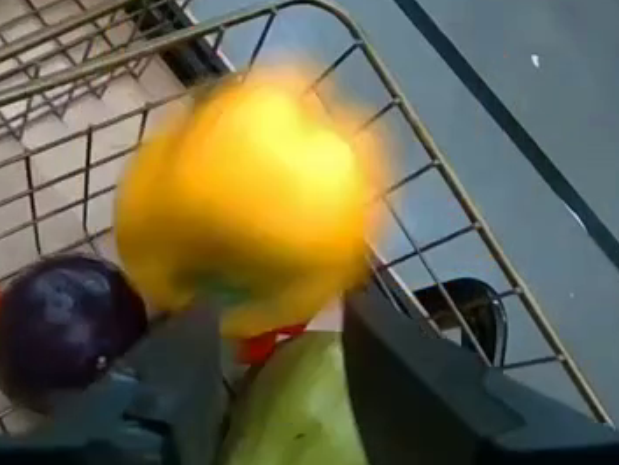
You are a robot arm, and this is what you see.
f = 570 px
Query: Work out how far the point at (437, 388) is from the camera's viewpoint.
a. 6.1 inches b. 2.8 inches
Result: b
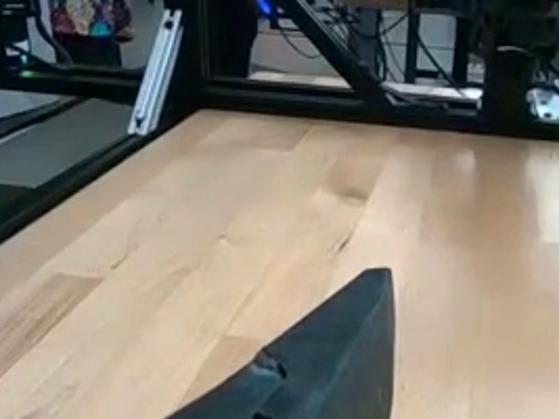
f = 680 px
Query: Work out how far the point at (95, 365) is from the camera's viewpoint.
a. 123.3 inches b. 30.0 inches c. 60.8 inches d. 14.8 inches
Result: d
